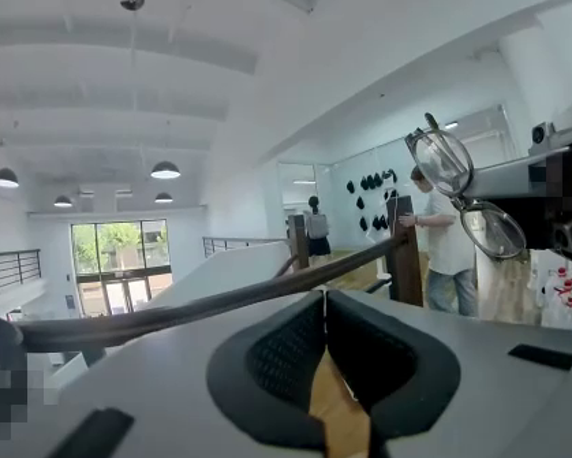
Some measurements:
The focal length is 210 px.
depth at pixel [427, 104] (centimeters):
233.5
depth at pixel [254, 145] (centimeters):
293.5
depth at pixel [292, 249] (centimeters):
250.6
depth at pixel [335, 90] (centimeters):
151.3
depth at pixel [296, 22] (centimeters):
175.5
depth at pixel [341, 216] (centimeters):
423.0
